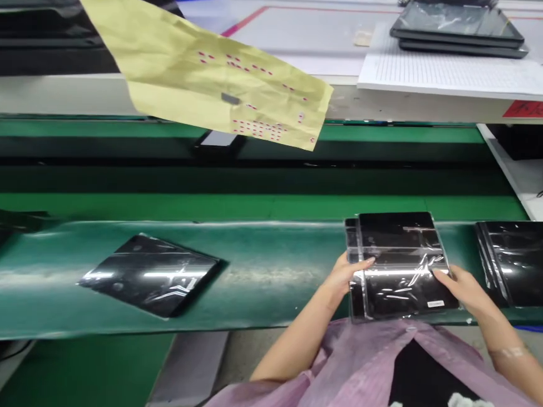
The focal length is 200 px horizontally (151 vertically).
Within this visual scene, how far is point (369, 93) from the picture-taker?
19.7 centimetres

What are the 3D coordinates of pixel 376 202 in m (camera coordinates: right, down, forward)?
(0.328, -0.007, 0.609)

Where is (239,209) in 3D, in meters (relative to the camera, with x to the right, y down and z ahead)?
(-0.089, 0.026, 0.740)

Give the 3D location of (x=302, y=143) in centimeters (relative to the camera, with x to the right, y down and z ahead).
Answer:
(4.0, -11.0, 29.2)

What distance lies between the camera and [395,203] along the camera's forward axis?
57.5cm

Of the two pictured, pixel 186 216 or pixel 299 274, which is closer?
pixel 299 274

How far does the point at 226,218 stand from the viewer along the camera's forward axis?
0.73 meters

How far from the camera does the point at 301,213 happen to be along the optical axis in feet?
2.18

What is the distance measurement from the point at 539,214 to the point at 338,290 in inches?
28.14

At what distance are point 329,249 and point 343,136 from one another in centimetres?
64.1

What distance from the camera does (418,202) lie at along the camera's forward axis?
21.64 inches

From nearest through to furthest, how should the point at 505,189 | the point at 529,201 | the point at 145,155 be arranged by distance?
the point at 529,201 < the point at 505,189 < the point at 145,155

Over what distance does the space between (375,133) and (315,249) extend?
70.1 centimetres

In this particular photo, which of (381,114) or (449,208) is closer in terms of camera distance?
(381,114)

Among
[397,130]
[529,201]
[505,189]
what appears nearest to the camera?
[529,201]

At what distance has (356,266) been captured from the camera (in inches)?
13.49

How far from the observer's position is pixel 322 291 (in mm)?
347

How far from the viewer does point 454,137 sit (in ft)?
2.13

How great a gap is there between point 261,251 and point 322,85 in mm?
546

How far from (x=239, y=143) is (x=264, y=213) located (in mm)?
435

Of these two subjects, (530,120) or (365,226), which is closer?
(530,120)

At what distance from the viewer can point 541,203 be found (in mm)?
343

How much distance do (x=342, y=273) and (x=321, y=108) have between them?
338 millimetres
